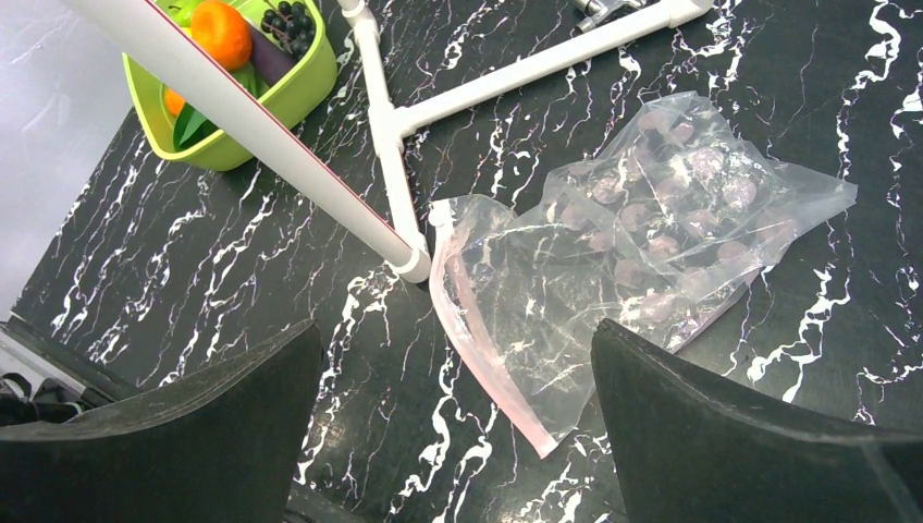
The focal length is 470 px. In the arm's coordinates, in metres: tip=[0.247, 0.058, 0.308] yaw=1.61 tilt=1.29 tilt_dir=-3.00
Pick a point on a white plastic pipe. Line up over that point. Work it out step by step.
White plastic pipe: pixel (133, 22)
Spot straight below the gripper: (562, 408)
Offset right in the picture ≈ -0.127 m
Offset up in the picture ≈ 0.131 m
Picture right, in the arm's axes = (cos(yaw), sin(yaw)) = (cos(1.61), sin(1.61)) = (-0.039, 0.999)
Picture up, in the arm's axes = (-sin(yaw), cos(yaw)) = (-0.999, -0.039)
Move = offset right * picture right + offset up * picture up = -0.127 * (-0.039, 0.999) + 0.131 * (-0.999, -0.039) = (-0.126, -0.132) m
Target = tip + move = (0.247, 0.058) + (-0.126, -0.132) = (0.121, -0.074) m
Distance to move = sqrt((-0.126)^2 + (-0.132)^2) = 0.182 m
Lined up already (within 0.02 m)? 0.182 >= 0.02, so no
